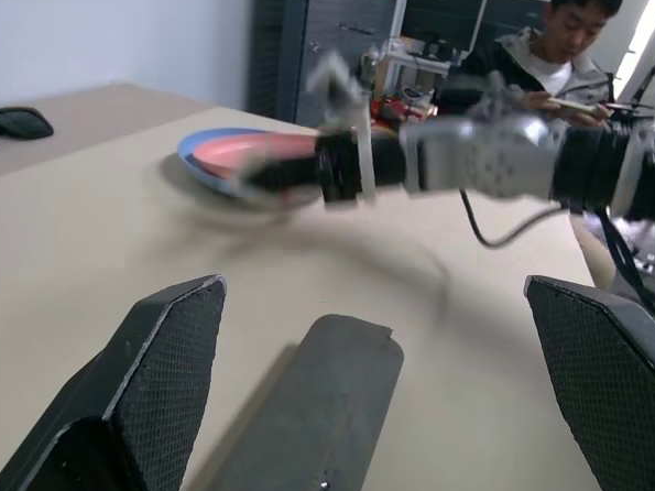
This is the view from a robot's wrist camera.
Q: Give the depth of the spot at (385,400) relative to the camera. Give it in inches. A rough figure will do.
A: 9
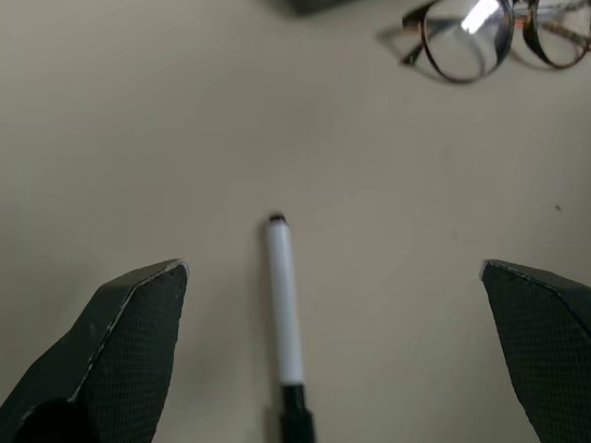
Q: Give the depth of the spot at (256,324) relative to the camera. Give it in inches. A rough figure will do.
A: 7
